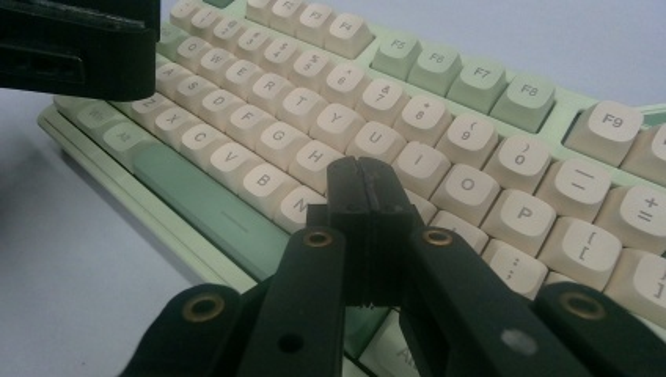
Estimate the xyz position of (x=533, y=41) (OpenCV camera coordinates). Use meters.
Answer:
(0.119, -0.087, 0.200)

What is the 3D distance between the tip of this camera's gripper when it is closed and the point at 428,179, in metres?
0.026

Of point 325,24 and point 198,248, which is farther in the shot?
point 325,24

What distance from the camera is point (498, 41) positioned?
0.203m

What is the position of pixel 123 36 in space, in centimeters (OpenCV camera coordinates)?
(-6.0, -4.3, 9.7)

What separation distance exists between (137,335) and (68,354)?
0.026m

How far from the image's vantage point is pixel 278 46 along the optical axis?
16.2 cm

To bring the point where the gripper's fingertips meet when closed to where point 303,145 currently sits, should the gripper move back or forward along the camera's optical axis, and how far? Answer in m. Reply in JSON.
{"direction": "forward", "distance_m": 0.021}

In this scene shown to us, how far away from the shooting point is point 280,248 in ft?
0.367

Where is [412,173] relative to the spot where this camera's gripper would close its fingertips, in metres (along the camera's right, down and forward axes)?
(0.019, -0.012, 0.007)

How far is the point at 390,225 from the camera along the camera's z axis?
0.077m

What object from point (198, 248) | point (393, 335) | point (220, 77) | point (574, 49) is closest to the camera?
point (393, 335)

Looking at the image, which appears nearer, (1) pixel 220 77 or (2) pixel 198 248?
(2) pixel 198 248

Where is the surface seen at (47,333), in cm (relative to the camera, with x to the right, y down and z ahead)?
(-11.0, 5.6, 13.1)

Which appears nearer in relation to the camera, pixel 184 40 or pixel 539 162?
pixel 539 162

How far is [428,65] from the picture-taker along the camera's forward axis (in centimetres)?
14.0

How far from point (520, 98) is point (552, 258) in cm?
5.9

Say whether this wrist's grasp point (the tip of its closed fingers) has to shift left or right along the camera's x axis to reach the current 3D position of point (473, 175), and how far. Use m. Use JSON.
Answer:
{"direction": "right", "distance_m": 0.039}

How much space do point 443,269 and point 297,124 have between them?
0.097 meters

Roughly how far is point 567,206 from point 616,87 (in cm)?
11.5

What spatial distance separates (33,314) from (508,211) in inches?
7.19

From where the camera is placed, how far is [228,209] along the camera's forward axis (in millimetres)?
122

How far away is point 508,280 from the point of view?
96mm

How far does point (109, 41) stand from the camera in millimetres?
97

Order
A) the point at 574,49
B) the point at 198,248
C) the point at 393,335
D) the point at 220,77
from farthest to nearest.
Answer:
1. the point at 574,49
2. the point at 220,77
3. the point at 198,248
4. the point at 393,335

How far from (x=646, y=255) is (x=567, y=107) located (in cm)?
6.1

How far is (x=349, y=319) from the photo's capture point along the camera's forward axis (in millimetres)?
98
